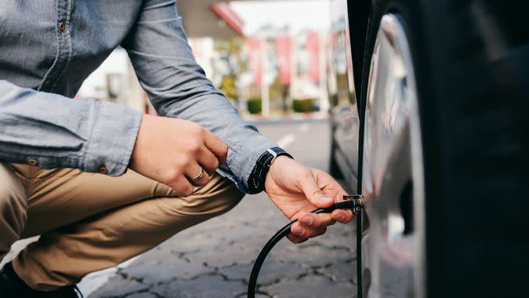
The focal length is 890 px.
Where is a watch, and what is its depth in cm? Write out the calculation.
Pixel: (263, 168)
Edge pixels: (249, 190), (278, 147)
Size in pixels = sqrt((278 - 249)^2 + (190 - 147)^2) = 52 px
Actual size: about 7.8 cm
Depth = focal length * actual size / size in pixels = 890 * 7.8 / 52 = 133.5 cm
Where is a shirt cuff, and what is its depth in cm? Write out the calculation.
Pixel: (112, 139)
Edge pixels: (100, 172), (124, 107)
Size in pixels = sqrt((124 - 100)^2 + (172 - 107)^2) = 69 px
Actual size: about 8.5 cm
Depth = focal length * actual size / size in pixels = 890 * 8.5 / 69 = 109.6 cm
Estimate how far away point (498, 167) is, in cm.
82.8
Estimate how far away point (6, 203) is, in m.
1.185
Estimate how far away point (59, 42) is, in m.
1.308
